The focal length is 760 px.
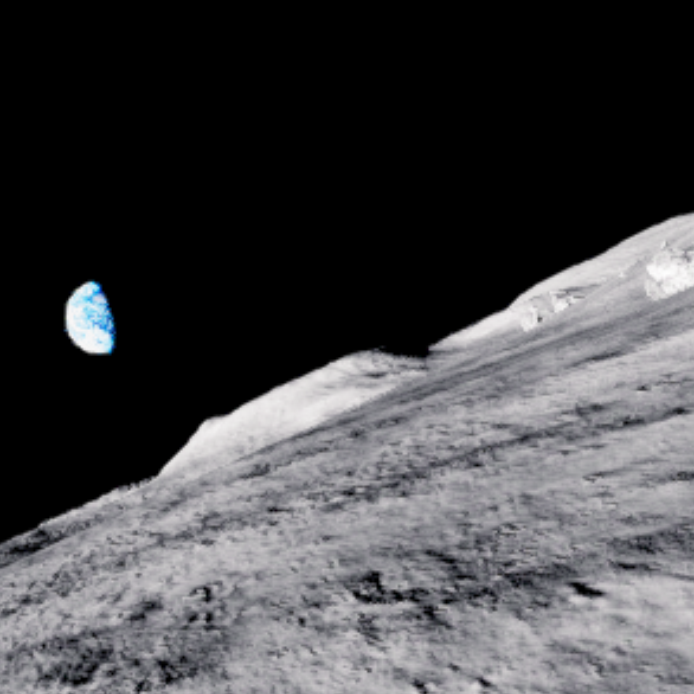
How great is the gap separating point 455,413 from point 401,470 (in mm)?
14613

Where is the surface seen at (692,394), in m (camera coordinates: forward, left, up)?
(32.21, -15.21, -2.15)

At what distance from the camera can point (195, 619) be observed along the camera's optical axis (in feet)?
94.1

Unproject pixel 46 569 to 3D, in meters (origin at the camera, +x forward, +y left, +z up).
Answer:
(63.65, 24.93, -18.98)

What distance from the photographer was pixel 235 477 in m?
73.4

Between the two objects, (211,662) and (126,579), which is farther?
(126,579)

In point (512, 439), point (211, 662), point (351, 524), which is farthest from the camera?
point (512, 439)

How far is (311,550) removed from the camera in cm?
3196

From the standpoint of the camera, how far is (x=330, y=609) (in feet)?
77.7

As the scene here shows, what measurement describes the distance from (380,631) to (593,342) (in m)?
48.3

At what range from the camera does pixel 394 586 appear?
77.3 ft

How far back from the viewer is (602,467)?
89.9 feet

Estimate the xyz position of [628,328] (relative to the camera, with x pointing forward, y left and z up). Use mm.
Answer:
(61985, -23283, 1232)

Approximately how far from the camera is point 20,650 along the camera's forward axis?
37161 mm

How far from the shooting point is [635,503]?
2265 cm

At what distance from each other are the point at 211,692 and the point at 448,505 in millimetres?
13186

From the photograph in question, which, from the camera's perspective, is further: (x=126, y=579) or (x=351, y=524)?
(x=126, y=579)

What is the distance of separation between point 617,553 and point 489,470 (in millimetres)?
14073

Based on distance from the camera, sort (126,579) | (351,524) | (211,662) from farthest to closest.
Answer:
(126,579), (351,524), (211,662)

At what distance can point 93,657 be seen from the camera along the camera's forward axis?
2948 centimetres

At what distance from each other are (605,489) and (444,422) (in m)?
27.9

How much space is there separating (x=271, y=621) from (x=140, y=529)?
4177 cm
